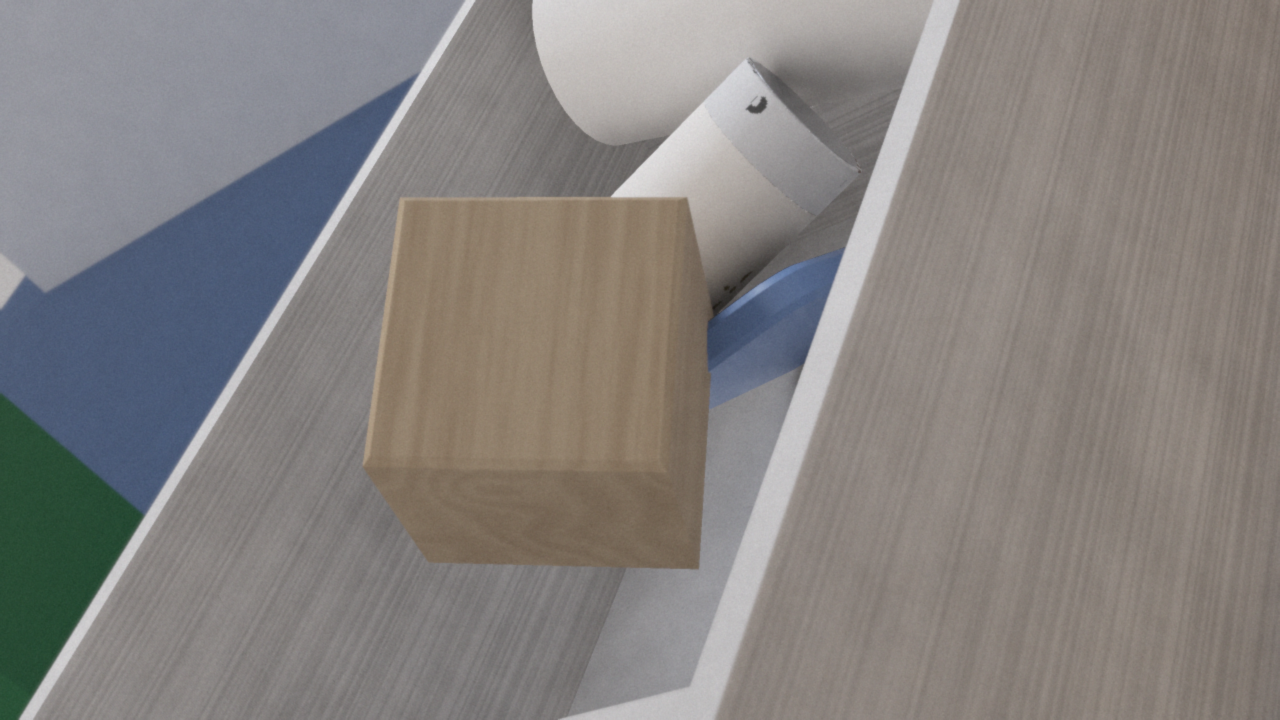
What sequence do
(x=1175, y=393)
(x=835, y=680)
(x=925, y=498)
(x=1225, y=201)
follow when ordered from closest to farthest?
(x=835, y=680) → (x=925, y=498) → (x=1175, y=393) → (x=1225, y=201)

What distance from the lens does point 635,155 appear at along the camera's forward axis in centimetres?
57.1

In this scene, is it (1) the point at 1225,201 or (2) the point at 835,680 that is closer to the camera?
(2) the point at 835,680

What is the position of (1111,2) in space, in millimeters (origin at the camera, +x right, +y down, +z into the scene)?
(88, -67, 371)

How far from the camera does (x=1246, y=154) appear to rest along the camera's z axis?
396mm

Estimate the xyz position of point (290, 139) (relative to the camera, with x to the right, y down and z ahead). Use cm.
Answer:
(-83.8, -52.8, 475.7)

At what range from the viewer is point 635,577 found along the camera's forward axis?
0.511m

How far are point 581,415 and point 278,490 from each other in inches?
5.08

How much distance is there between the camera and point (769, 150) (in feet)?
1.279

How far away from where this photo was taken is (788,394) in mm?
524

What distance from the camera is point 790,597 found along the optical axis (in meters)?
0.250

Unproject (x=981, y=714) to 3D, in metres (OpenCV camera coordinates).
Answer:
(0.047, 0.049, 0.273)

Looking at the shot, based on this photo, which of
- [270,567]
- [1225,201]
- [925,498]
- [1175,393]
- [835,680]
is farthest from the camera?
[270,567]

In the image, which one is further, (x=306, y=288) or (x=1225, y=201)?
(x=306, y=288)

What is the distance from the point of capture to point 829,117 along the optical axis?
0.547 metres

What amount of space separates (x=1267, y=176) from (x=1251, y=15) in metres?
0.041

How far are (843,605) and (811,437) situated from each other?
0.074 feet

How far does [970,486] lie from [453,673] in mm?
206

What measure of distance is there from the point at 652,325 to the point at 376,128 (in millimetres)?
4111

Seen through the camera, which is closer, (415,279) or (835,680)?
(835,680)

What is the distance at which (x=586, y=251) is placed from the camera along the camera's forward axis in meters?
0.350

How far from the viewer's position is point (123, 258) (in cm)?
515.0

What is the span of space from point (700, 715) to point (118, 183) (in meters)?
5.040
